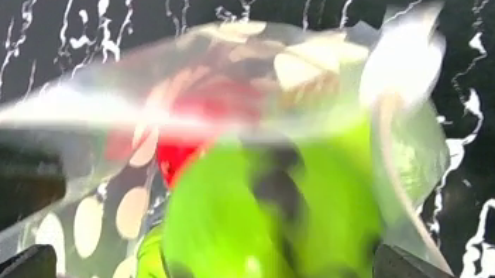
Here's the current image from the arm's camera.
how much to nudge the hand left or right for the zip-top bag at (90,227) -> Left by 94 millimetres
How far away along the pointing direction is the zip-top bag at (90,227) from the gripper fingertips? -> 162 millimetres
